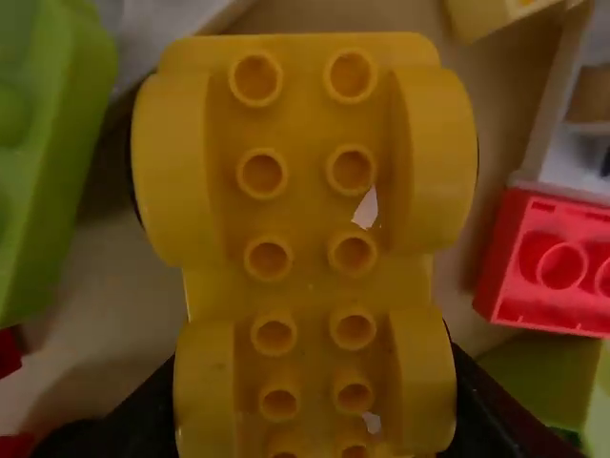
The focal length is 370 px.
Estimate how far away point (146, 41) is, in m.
0.07
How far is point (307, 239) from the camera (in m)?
0.07
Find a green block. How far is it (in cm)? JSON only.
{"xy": [57, 162], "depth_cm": 5.6}
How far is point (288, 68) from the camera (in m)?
0.06
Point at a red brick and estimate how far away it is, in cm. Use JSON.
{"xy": [548, 262], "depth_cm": 9.5}
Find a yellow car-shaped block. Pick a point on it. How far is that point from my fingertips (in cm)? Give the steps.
Where the fingertips would meet: pixel (315, 367), depth ~ 9.5 cm
Yellow car-shaped block: pixel (305, 215), depth ~ 6.8 cm
Ahead = object depth - fingertip depth = 6.8 - 9.5 = -2.7 cm
Right of the fingertips ~ -0.2 cm
Down from the fingertips ~ -3.8 cm
Total distance = sqrt(ahead**2 + right**2 + down**2) = sqrt((-2.7)**2 + (-0.2)**2 + (-3.8)**2) = 4.7 cm
